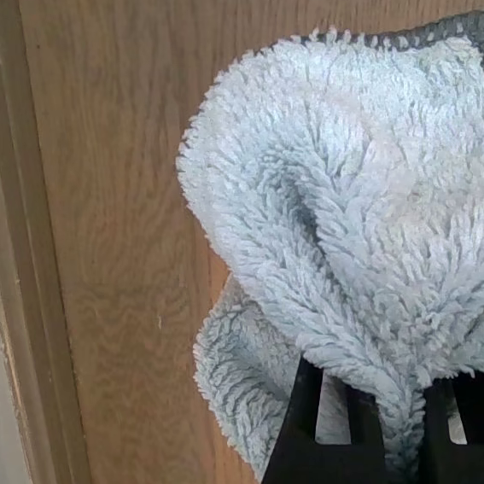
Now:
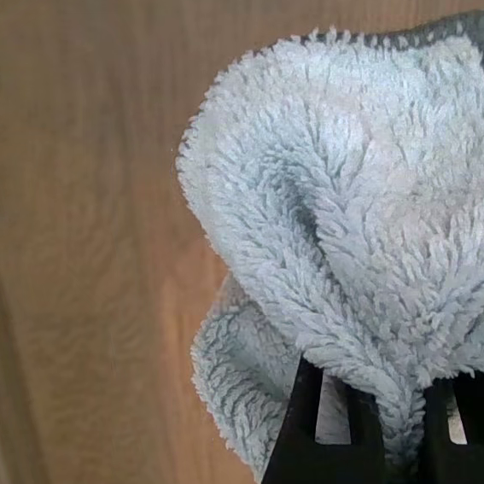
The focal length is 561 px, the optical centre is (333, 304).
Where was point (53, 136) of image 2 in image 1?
[116, 101]
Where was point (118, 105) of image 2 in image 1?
[180, 71]
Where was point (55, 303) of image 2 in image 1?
[108, 272]
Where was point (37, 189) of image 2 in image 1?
[98, 155]
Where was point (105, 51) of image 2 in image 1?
[171, 18]
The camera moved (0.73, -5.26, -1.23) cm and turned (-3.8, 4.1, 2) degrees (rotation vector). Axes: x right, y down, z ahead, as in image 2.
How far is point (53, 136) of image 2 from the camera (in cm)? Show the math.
In image 1: (116, 101)
Lens distortion: small
Without the rotation = (116, 101) rotated by (3.8, -4.1, -2) degrees = (54, 59)
Parallax in y = 59 - 136 = -77 px
Pixels from centre = 59 - 304 = -245 px
Depth = (focal length * move down - pixels from centre * move ahead) / parallax = (561 * (-5.26) - (-245) * (-1.23)) / (-77) = (-2950.86 - 301.35) / (-77) = -3252.21 / (-77) = 42.2 cm
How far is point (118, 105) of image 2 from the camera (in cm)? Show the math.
In image 1: (180, 71)
Lens distortion: small
Without the rotation = (180, 71) rotated by (3.8, -4.1, -2) degrees = (121, 26)
Parallax in y = 26 - 105 = -79 px
Pixels from centre = 26 - 304 = -278 px
Depth = (focal length * move down - pixels from centre * move ahead) / parallax = (561 * (-5.26) - (-278) * (-1.23)) / (-79) = (-2950.86 - 341.94) / (-79) = -3292.8 / (-79) = 41.7 cm
